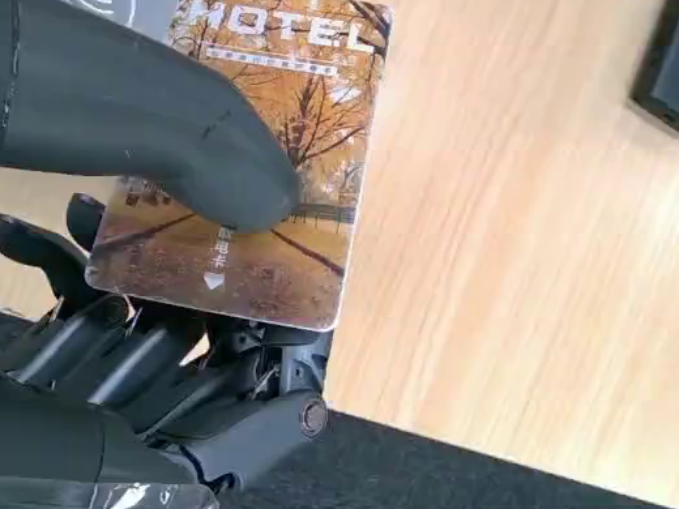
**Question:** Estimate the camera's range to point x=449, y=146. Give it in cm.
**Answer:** About 29.9 cm from the camera.

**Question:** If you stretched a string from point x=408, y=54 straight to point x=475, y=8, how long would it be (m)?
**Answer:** roughly 0.045 m

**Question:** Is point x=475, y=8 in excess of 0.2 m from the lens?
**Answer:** Yep

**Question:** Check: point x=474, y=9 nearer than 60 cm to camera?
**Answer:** Yep

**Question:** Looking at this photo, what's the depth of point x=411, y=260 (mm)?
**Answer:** It's 299 mm away.

